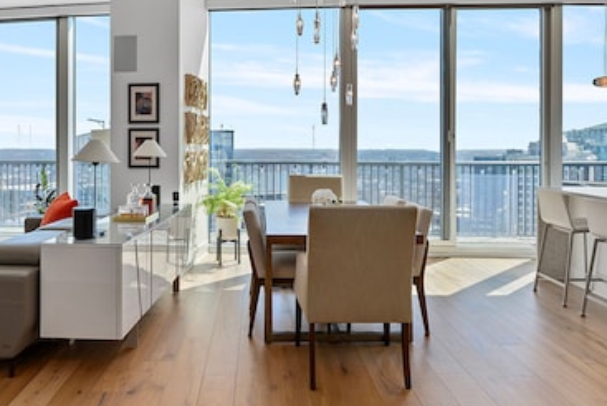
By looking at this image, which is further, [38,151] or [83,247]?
[38,151]

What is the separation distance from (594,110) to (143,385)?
547 cm

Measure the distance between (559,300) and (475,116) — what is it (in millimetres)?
2298

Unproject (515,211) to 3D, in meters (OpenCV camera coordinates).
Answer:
(2.44, 0.07, 6.09)

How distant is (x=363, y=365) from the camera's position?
3028 millimetres

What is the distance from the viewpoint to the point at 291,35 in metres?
5.75

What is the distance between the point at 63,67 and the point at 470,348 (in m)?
5.37

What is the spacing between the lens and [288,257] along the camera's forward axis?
349 cm

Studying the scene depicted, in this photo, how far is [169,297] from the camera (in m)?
4.20

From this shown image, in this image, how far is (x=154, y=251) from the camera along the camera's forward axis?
3.53 m

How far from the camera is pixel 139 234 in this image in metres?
3.15

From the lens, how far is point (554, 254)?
4.80m

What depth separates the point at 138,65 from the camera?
15.1ft

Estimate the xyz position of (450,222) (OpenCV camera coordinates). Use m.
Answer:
(1.66, 0.20, 5.94)

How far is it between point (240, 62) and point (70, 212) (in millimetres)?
2630

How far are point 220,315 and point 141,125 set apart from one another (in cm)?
200

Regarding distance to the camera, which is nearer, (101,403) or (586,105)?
(101,403)

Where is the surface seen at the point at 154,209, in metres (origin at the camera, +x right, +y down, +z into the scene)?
(-1.21, 0.05, 4.10)

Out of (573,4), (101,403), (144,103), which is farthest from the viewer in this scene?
(573,4)

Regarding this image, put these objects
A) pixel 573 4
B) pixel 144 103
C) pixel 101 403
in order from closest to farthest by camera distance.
pixel 101 403 < pixel 144 103 < pixel 573 4

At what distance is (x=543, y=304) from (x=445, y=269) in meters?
1.18

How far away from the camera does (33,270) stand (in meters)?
2.76
